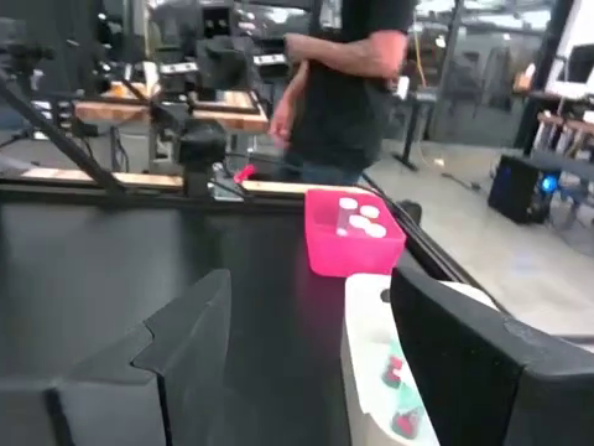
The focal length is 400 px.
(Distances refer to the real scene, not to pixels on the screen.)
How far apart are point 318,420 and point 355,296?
0.387 feet

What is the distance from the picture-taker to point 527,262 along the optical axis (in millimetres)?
2648

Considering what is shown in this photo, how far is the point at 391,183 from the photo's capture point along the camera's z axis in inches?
155.84

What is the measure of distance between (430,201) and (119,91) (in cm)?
269.4

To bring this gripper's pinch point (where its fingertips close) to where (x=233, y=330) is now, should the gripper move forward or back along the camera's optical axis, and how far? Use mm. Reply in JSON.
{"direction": "forward", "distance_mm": 320}

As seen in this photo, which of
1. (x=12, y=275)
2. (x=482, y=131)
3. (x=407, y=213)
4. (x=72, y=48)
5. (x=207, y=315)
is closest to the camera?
(x=207, y=315)

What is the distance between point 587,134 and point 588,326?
1.881m

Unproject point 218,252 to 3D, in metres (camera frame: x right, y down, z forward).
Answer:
(-0.115, 0.042, 0.587)

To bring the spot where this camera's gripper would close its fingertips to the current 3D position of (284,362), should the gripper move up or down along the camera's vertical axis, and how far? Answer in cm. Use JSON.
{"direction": "down", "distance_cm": 11.8}

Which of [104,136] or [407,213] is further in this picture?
[104,136]

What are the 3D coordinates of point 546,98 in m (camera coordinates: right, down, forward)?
(2.237, -1.117, 3.662)

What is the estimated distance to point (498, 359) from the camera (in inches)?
2.53

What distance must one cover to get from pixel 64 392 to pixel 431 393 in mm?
74

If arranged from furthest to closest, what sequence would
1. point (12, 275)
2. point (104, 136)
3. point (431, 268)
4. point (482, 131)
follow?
point (482, 131) > point (104, 136) > point (431, 268) > point (12, 275)

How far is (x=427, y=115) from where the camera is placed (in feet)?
15.741

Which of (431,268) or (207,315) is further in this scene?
(431,268)

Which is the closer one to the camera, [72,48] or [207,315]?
[207,315]

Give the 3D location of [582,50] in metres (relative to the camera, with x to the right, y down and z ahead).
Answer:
(2.428, -1.470, 3.477)

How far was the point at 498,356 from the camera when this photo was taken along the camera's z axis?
0.064m

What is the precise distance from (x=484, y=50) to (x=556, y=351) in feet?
16.955

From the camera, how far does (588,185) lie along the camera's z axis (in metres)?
3.202

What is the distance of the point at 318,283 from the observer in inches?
21.33

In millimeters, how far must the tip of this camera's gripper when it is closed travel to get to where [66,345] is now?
365

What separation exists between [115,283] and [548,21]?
5202 millimetres

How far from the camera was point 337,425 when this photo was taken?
0.334m

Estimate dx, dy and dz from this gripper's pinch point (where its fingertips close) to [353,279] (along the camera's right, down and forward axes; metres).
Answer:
(0.048, 0.037, 0.283)

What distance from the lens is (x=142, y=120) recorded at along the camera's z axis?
165.2 centimetres
